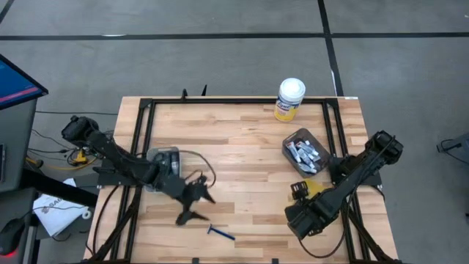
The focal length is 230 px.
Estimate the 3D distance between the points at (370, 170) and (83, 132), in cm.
82.8
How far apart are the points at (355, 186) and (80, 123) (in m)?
0.804
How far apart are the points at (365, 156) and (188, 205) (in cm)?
55.1
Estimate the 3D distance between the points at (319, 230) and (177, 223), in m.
0.465
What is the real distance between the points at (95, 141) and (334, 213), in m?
0.692
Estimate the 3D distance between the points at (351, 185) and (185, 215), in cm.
48.9
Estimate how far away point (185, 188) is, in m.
0.756
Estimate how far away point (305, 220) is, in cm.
67.1
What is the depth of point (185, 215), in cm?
72.5
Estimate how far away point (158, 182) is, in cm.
71.2
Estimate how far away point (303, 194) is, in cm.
81.4
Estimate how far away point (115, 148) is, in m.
0.693
